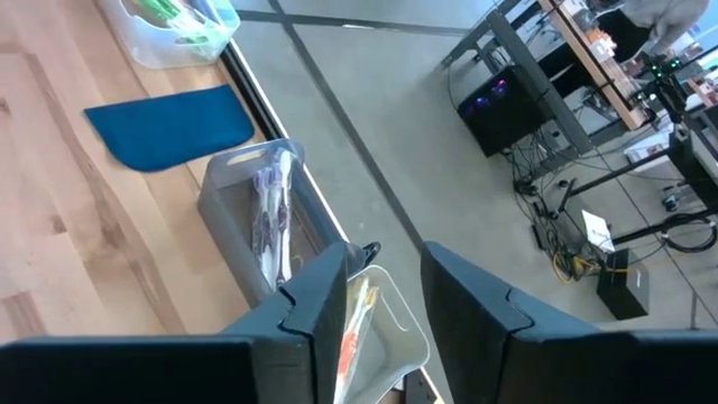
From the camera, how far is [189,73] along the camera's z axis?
0.53 m

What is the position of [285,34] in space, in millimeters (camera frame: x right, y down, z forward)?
(-394, -907, 2012)

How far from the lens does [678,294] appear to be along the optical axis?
3376 millimetres

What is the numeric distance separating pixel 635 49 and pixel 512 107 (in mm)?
937

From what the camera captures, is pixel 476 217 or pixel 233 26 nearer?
pixel 233 26

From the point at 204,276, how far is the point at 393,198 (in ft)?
5.09

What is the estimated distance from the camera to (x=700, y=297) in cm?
366.7

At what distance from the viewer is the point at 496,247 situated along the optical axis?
2277mm

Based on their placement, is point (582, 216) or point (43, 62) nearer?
point (43, 62)

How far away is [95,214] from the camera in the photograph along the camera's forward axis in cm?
38.8

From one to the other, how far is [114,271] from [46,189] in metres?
0.11

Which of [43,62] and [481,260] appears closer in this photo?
[43,62]

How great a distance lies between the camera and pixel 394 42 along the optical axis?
8.752 feet

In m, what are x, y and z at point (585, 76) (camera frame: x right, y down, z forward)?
(1.497, -0.799, 2.380)

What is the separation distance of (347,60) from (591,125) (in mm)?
1776

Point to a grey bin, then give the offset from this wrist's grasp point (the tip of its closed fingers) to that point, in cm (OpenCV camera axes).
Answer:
(252, 213), offset (-14.6, 0.1, 36.9)

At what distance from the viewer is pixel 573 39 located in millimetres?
2274

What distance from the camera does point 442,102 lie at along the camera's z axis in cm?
267.7
